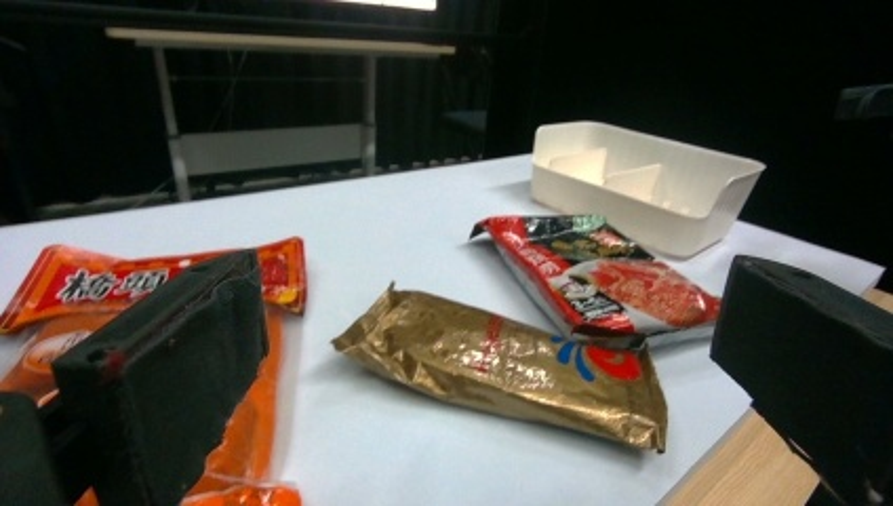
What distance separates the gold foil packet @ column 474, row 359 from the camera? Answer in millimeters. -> roughly 270mm
